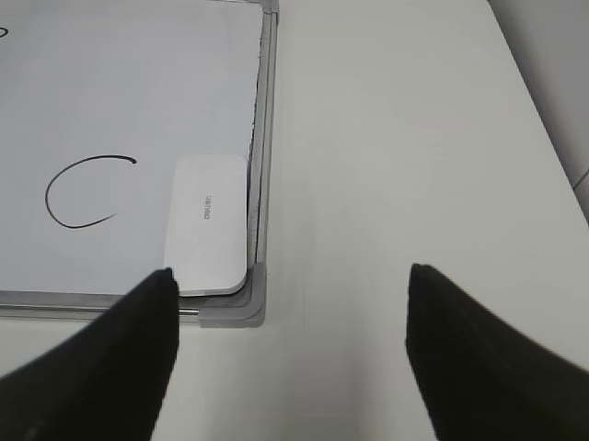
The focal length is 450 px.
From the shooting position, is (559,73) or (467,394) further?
(559,73)

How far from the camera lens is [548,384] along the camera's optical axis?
70mm

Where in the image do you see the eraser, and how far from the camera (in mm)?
(207, 224), 352 mm

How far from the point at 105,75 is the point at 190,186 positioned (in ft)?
0.694

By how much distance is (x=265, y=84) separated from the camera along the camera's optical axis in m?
0.504

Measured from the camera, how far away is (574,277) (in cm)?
38.6

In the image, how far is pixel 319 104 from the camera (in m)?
0.498

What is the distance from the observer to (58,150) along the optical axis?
0.430 metres

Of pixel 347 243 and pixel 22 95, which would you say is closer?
pixel 347 243

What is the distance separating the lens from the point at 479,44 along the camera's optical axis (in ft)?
1.892

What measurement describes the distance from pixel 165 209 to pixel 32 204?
0.369 feet

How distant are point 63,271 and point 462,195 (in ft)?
1.163

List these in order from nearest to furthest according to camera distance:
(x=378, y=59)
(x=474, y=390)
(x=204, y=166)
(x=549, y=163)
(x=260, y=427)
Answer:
(x=474, y=390) < (x=260, y=427) < (x=204, y=166) < (x=549, y=163) < (x=378, y=59)

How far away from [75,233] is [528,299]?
0.376 metres

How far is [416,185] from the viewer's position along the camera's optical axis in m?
0.437

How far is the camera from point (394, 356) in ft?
1.111

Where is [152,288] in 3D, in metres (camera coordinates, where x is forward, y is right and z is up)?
(0.103, -0.033, -0.019)

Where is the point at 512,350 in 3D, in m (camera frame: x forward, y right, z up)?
(0.081, 0.038, -0.026)
